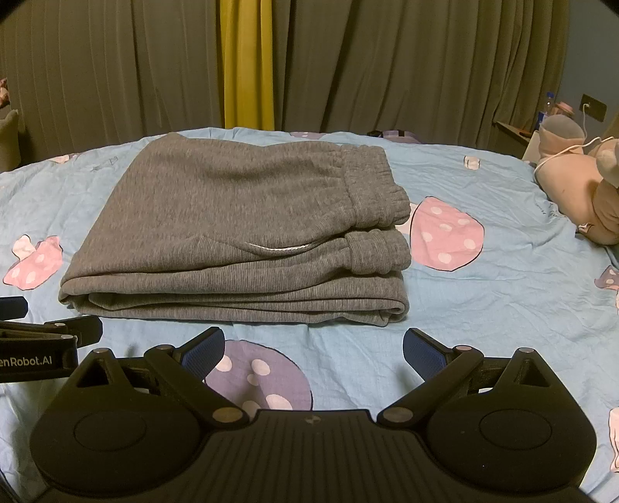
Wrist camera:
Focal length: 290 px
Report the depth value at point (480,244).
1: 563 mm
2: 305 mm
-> 2
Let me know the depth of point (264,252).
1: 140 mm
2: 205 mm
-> 2
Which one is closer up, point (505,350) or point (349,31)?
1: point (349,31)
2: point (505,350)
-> 2
